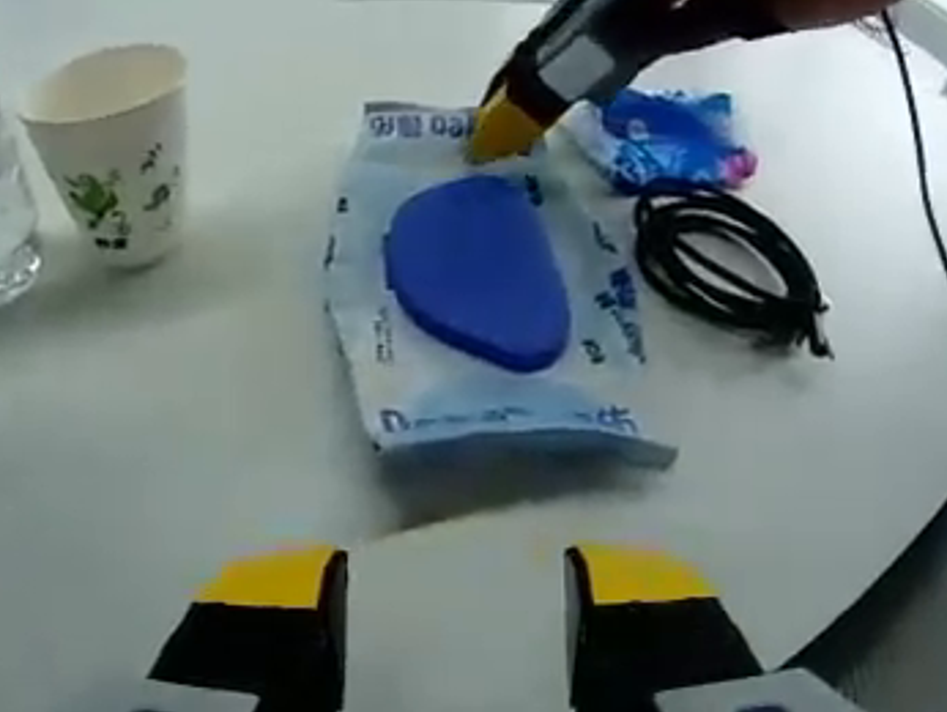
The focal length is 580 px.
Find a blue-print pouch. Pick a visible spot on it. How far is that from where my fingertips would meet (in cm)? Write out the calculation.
Where the fingertips would meet: pixel (446, 522), depth: about 12.4 cm
Blue-print pouch: pixel (496, 412), depth: about 18.3 cm
Ahead = object depth - fingertip depth = 18.3 - 12.4 = 5.9 cm
Right of the fingertips: about 1.5 cm
Down from the fingertips: about -1.4 cm
Straight-line distance = sqrt(ahead^2 + right^2 + down^2) = sqrt(5.9^2 + 1.5^2 + (-1.4)^2) = 6.2 cm
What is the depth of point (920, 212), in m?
0.40
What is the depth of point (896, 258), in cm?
33.4
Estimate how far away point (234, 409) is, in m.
0.19
